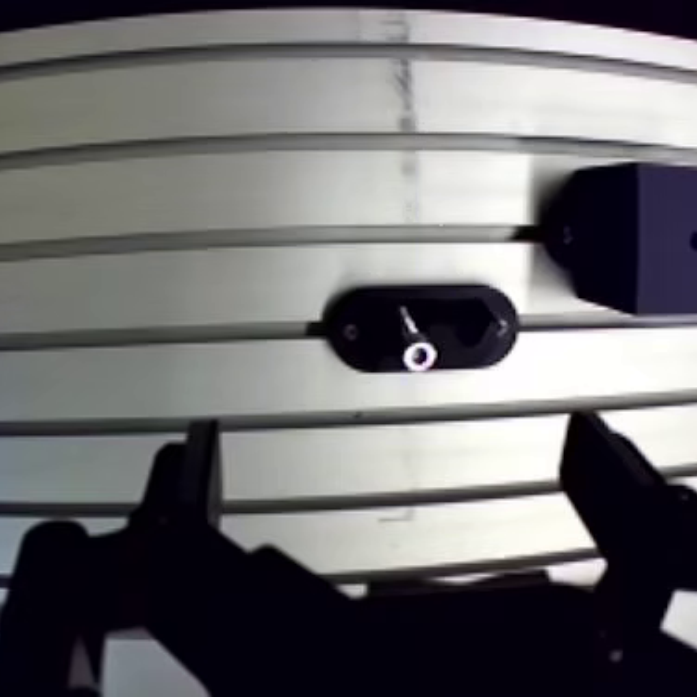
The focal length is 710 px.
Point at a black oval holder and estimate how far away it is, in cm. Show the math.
Pixel: (423, 329)
Edge pixels: (312, 328), (519, 328)
Size in pixels = 519 - 312 = 207 px
True size ≈ 11.4 cm
Distance from the camera = focal length × true size / size in pixels = 710 × 11.4 / 207 = 39.1 cm
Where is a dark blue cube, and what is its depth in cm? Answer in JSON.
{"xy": [657, 238], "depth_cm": 30.4}
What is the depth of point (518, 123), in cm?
36.1
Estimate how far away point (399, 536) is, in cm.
40.5
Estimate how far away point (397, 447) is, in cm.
39.5
